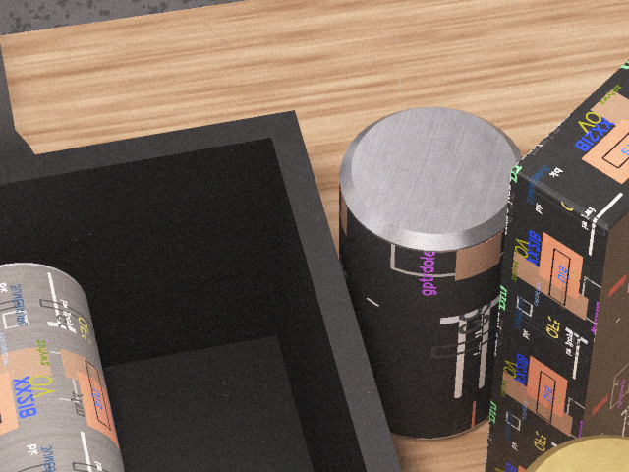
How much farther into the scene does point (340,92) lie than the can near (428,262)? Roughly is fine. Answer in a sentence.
The range offset of point (340,92) beyond the can near (428,262) is 200 mm.
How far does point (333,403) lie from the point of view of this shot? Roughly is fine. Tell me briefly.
Point (333,403) is at a depth of 850 mm.
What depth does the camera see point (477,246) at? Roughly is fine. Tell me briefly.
Point (477,246) appears at a camera distance of 862 mm.
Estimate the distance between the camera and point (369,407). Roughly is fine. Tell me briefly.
By my estimate, point (369,407) is 816 mm from the camera.
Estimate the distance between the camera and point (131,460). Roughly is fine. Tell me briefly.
Point (131,460) appears at a camera distance of 944 mm.
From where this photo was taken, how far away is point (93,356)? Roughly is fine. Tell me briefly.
Point (93,356) lies at roughly 856 mm from the camera.
